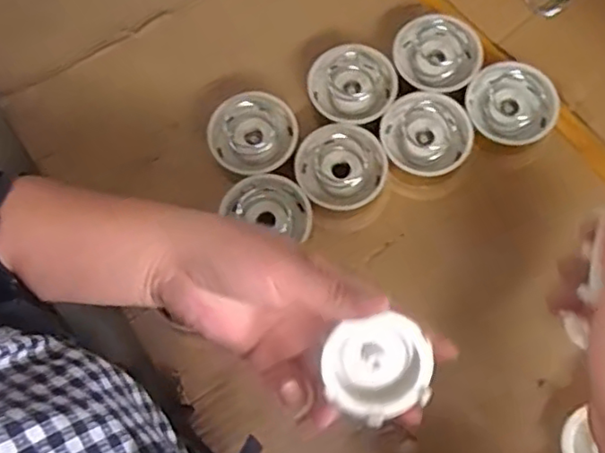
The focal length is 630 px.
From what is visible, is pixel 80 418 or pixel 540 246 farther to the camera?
pixel 540 246

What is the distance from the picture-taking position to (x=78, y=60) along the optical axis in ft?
1.748

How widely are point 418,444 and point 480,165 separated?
21.4 centimetres

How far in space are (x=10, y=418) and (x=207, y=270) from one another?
0.126 meters

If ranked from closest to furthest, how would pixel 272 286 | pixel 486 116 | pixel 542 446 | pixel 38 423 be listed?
pixel 38 423, pixel 272 286, pixel 542 446, pixel 486 116

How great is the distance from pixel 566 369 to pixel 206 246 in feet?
0.893

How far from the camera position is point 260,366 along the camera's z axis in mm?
368

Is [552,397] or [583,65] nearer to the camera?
[552,397]

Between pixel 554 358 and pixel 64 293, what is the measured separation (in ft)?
1.085

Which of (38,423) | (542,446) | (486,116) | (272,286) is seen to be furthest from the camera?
(486,116)

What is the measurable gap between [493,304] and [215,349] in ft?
0.673

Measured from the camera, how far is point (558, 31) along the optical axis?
51.8 cm

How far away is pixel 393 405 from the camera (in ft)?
1.111

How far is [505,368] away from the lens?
45.0 cm

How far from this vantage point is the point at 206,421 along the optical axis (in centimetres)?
44.6

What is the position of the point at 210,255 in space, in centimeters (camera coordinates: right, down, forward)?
(-5.0, 1.6, 34.1)

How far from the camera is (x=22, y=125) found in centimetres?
53.0

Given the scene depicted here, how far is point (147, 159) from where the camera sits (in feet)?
1.722

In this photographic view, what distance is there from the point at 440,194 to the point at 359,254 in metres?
0.080

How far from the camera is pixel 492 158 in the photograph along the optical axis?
491 mm

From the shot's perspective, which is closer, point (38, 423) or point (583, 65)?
point (38, 423)

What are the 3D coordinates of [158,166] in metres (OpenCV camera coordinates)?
(-0.120, -0.050, 0.521)

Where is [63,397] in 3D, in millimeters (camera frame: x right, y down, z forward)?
(-104, 75, 273)
